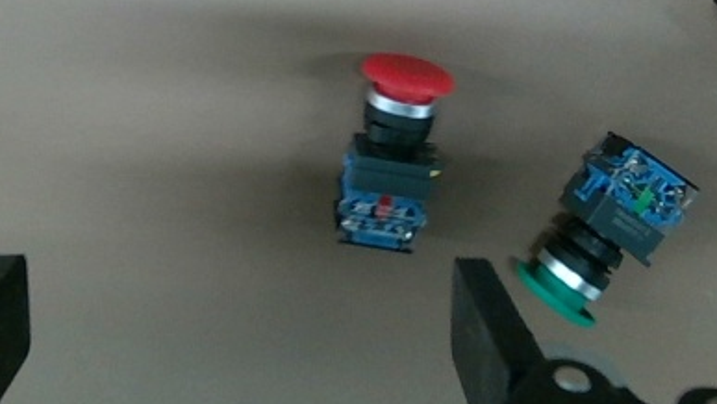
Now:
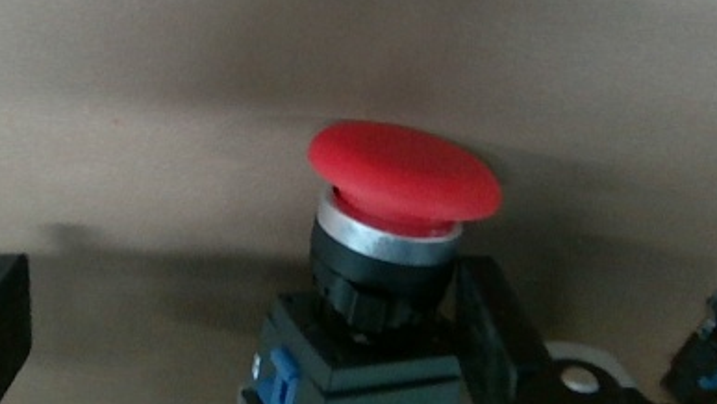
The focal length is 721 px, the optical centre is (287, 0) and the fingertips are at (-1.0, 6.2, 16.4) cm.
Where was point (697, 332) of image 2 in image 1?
[577, 172]
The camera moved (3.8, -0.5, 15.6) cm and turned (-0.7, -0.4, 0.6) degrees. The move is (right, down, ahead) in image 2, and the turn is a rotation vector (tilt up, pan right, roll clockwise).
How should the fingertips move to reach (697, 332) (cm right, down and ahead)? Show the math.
Same point in image 1: (577, 172)
Lens distortion: small
Corrected for the turn = (577, 172) rotated by (0.7, 0.4, -0.6) degrees = (584, 160)
Parallax in y = 160 - 332 = -172 px
Pixels from centre = 160 - 0 = 160 px
Depth = (focal length * move down - pixels from centre * move ahead) / parallax = (721 * (-0.5) - 160 * 15.6) / (-172) = (-360.5 - 2496) / (-172) = -2856.5 / (-172) = 16.6 cm
Right of the camera: about 9.6 cm
Down from the camera: about 7.7 cm
From the fingertips = (right, down, depth) - fingertips = (9.6, 7.7, 16.6) - (-1.0, 6.2, 16.4) = (10.6, 1.5, 0.2) cm
If I closed now, would that point be between the fingertips? no
